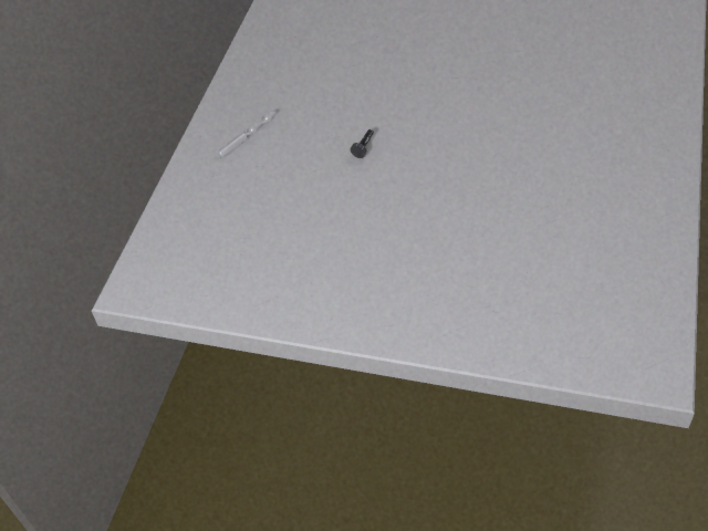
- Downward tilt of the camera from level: 50 degrees
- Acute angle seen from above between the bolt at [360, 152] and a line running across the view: 65 degrees
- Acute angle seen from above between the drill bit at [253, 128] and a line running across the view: 49 degrees
